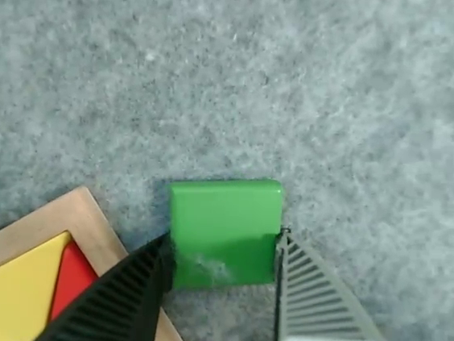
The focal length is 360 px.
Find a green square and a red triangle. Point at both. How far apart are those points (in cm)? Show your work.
Green square: pixel (226, 222), depth ≈ 11.3 cm
Red triangle: pixel (76, 276), depth ≈ 12.2 cm
Difference across the image ≈ 5.3 cm
Depth difference = 12.2 - 11.3 = 0.9 cm
Total distance = √(difference across the image² + depth difference²) = √(5.3² + 0.9²) = 5.4 cm
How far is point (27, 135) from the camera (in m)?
0.122
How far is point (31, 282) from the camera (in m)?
0.123
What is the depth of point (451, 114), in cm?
11.4
